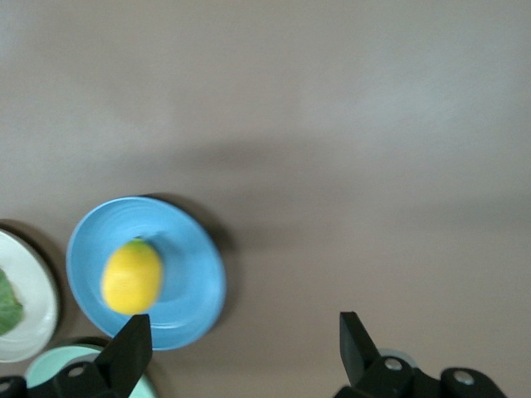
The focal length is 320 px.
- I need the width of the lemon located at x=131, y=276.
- 6.1 centimetres.
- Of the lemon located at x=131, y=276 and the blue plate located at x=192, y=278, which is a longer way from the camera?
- The blue plate.
